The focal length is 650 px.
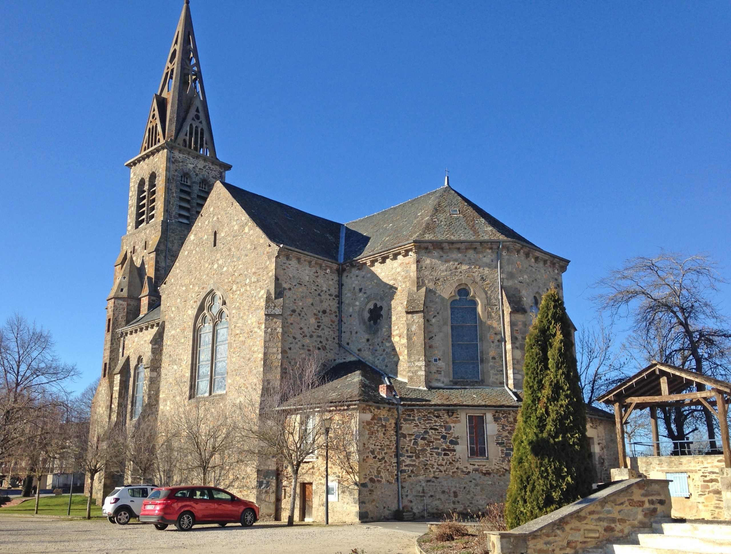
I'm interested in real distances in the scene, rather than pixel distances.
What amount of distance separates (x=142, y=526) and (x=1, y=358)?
64.0ft

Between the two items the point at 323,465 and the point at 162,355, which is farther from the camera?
the point at 162,355

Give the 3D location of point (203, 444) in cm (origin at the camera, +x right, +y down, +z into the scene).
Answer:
(-631, 651, 2539)

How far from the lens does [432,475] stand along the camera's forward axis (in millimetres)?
22516

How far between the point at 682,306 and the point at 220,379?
20.0m

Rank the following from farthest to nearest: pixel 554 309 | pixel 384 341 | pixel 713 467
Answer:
1. pixel 384 341
2. pixel 713 467
3. pixel 554 309

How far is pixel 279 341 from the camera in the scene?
83.7 feet

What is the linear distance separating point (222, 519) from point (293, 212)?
16.3m

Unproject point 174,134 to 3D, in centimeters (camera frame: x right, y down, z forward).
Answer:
(-1354, -1011, 4634)

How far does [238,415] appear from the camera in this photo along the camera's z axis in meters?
25.6

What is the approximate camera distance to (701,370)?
27172 mm

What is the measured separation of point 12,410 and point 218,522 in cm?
1309

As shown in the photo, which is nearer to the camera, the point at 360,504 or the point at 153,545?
the point at 153,545

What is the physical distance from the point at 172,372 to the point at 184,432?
421cm

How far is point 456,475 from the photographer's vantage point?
22547 mm

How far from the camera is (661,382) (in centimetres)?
1914

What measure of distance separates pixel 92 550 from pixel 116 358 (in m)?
27.4

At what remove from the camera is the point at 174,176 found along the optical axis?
45.2m

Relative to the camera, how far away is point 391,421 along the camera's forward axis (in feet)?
75.0

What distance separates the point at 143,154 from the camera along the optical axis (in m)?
47.2

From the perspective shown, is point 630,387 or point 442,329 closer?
point 630,387

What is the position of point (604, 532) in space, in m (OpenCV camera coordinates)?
(4.60, 4.93, 12.58)

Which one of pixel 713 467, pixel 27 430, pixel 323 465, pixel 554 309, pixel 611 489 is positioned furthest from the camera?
pixel 27 430
